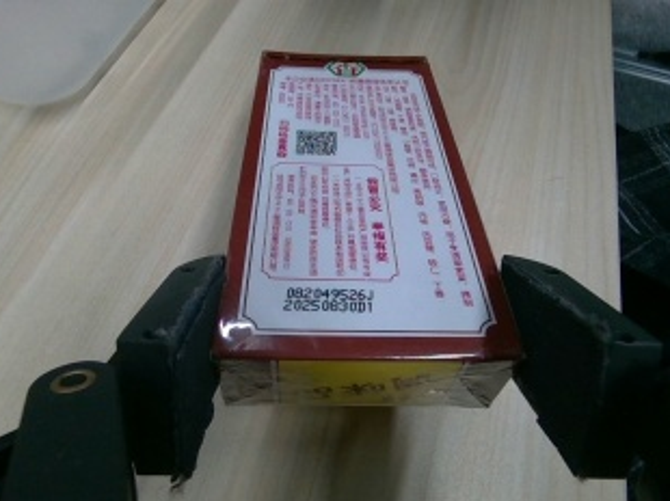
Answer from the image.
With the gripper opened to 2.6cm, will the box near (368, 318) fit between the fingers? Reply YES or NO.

NO

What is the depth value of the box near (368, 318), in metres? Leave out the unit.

0.080

